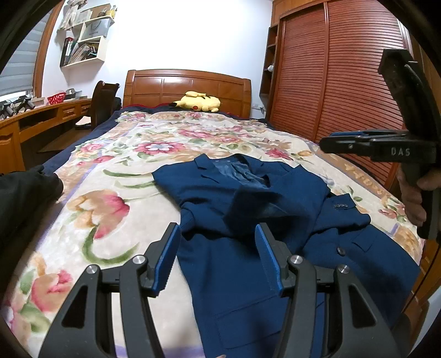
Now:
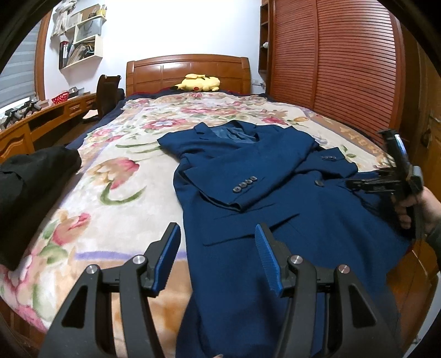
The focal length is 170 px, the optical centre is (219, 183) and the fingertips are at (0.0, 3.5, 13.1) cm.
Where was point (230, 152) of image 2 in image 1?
[237, 200]
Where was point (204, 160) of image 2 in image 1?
[209, 213]
